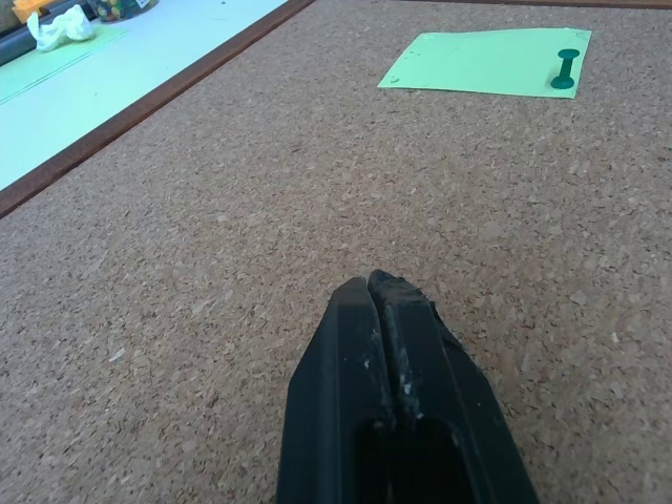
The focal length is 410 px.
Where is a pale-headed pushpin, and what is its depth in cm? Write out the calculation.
Position in the image: (563, 81)
Endpoints: (561, 88), (568, 49)
Size in pixels = √((568 − 561)² + (88 − 49)²) = 40 px
True size ≈ 1.5 cm
Distance from the camera = focal length × true size / size in pixels = 410 × 1.5 / 40 = 15.4 cm
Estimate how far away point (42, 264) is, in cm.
14.7
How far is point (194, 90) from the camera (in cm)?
21.3
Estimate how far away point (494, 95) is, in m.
0.155
